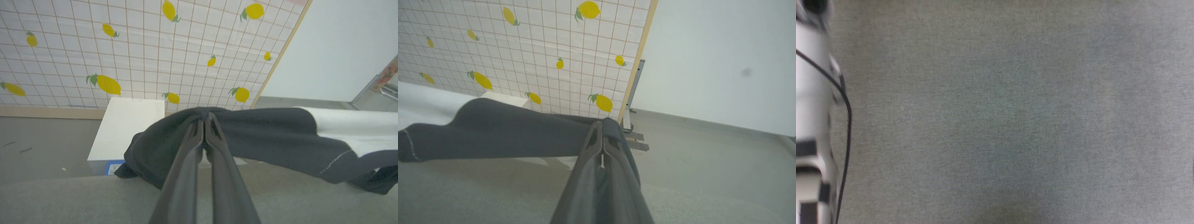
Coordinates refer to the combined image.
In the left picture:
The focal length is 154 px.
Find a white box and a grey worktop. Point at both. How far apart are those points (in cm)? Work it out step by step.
White box: at (127, 124), depth ≈ 56.9 cm
Grey worktop: at (78, 199), depth ≈ 19.6 cm
Gap across the image ≈ 11.5 cm
Depth gap = 56.9 - 19.6 = 37.3 cm
Total distance = √(gap across the image² + depth gap²) = √(11.5² + 37.3²) = 39.0 cm
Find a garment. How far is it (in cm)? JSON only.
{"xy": [267, 140], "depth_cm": 15.4}
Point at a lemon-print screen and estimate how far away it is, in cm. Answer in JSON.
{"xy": [140, 55], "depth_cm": 55.1}
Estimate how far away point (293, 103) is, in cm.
117.8
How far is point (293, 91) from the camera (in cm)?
110.6
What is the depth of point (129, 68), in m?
0.57
